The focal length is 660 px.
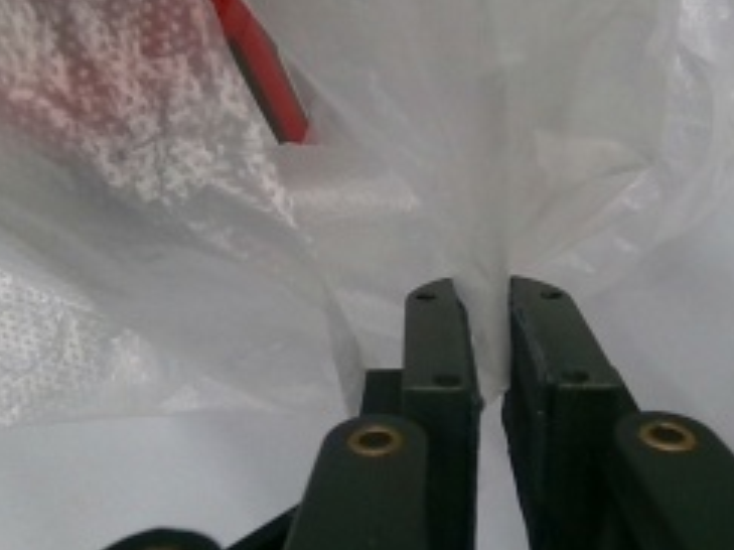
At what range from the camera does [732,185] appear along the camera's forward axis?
0.160 meters

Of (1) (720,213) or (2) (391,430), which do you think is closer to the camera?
(2) (391,430)

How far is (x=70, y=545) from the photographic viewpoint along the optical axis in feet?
0.512

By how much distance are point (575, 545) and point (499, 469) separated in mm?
63

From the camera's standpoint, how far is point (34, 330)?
0.513ft

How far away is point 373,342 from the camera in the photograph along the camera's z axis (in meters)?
0.162

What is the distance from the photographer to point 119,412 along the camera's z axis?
16.4 centimetres

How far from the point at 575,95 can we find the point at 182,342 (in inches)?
4.62

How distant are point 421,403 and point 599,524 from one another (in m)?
0.025

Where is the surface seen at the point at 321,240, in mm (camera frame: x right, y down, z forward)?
(-11, -9, 169)

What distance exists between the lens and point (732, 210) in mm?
158

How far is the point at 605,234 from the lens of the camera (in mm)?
162

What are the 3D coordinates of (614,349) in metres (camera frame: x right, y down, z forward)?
(0.058, 0.017, 0.149)

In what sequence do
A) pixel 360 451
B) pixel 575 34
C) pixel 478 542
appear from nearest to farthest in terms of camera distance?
pixel 360 451, pixel 478 542, pixel 575 34

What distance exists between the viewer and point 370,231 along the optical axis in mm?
168

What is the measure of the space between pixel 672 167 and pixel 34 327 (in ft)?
0.524

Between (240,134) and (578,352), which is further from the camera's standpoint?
(240,134)

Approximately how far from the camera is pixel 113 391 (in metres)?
0.161

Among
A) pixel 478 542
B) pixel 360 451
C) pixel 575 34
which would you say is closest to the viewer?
pixel 360 451

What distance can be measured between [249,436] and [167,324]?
3.4cm

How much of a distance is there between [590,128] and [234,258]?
9.7cm

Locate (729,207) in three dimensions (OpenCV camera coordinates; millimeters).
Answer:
(92, -17, 158)

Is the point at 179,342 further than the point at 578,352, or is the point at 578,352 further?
the point at 179,342
